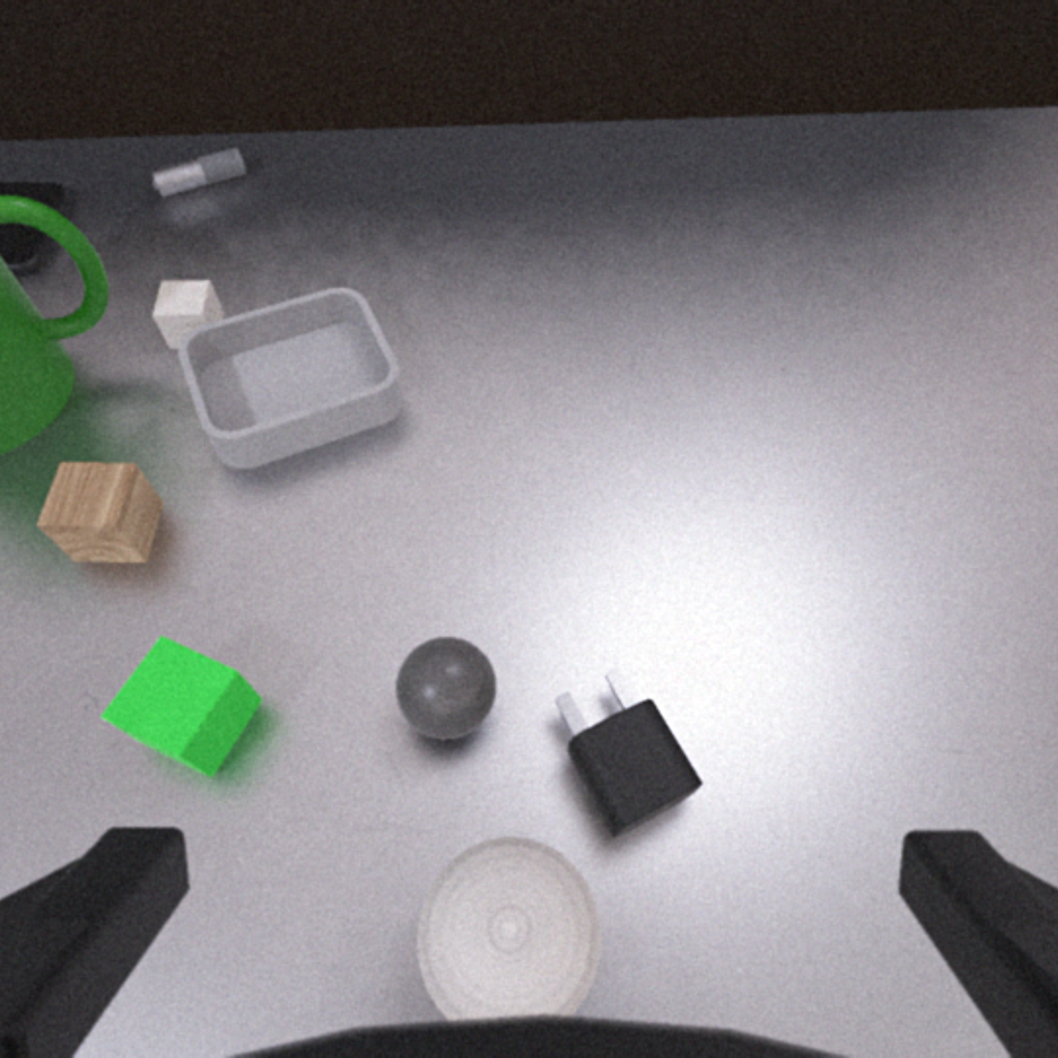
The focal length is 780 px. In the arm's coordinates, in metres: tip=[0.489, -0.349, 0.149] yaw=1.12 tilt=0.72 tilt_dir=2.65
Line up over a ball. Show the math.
Ball: at (508, 933)
Going straight down, the gripper lands at: (525, 929)
Error right in the image ≈ -0.005 m
Error up in the image ≈ -0.001 m
Image right, in the arm's axes = (cos(yaw), sin(yaw)) = (cos(1.12), sin(1.12)) = (0.436, 0.900)
Image up, in the arm's axes = (-sin(yaw), cos(yaw)) = (-0.900, 0.436)
Move = error right · image right + error up · image up = -0.005 · (0.436, 0.900) + (-0.001) · (-0.900, 0.436) = (-0.001, -0.005) m
Goal = tip + move = (0.489, -0.349) + (-0.001, -0.005) = (0.488, -0.354) m
Distance to move = √((-0.001)² + (-0.005)²) = 0.005 m
Lined up already (within 0.02 m)? 0.005 < 0.02, so yes
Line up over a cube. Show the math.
Cube: at (185, 706)
Going straight down, the gripper lands at: (525, 929)
Error right in the image ≈ -0.120 m
Error up in the image ≈ 0.069 m
Image right, in the arm's axes = (cos(yaw), sin(yaw)) = (cos(1.12), sin(1.12)) = (0.436, 0.900)
Image up, in the arm's axes = (-sin(yaw), cos(yaw)) = (-0.900, 0.436)
Move = error right · image right + error up · image up = -0.120 · (0.436, 0.900) + 0.069 · (-0.900, 0.436) = (-0.114, -0.078) m
Goal = tip + move = (0.489, -0.349) + (-0.114, -0.078) = (0.375, -0.427) m
Distance to move = √((-0.114)² + (-0.078)²) = 0.138 m
Lined up already (within 0.02 m)? 0.138 ≥ 0.02, so no
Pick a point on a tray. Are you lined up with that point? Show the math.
Tray: at (290, 377)
Going straight down, the gripper lands at: (525, 929)
Error right in the image ≈ -0.120 m
Error up in the image ≈ 0.244 m
Image right, in the arm's axes = (cos(yaw), sin(yaw)) = (cos(1.12), sin(1.12)) = (0.436, 0.900)
Image up, in the arm's axes = (-sin(yaw), cos(yaw)) = (-0.900, 0.436)
Move = error right · image right + error up · image up = -0.120 · (0.436, 0.900) + 0.244 · (-0.900, 0.436) = (-0.272, -0.002) m
Goal = tip + move = (0.489, -0.349) + (-0.272, -0.002) = (0.217, -0.351) m
Distance to move = √((-0.272)² + (-0.002)²) = 0.272 m
Lined up (within 0.02 m)? 0.272 ≥ 0.02, so no
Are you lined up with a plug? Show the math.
Plug: at (629, 759)
Going straight down, the gripper lands at: (525, 929)
Error right in the image ≈ 0.036 m
Error up in the image ≈ 0.055 m
Image right, in the arm's axes = (cos(yaw), sin(yaw)) = (cos(1.12), sin(1.12)) = (0.436, 0.900)
Image up, in the arm's axes = (-sin(yaw), cos(yaw)) = (-0.900, 0.436)
Move = error right · image right + error up · image up = 0.036 · (0.436, 0.900) + 0.055 · (-0.900, 0.436) = (-0.034, 0.056) m
Goal = tip + move = (0.489, -0.349) + (-0.034, 0.056) = (0.455, -0.293) m
Distance to move = √((-0.034)² + 0.056²) = 0.066 m
Lined up (within 0.02 m)? 0.066 ≥ 0.02, so no
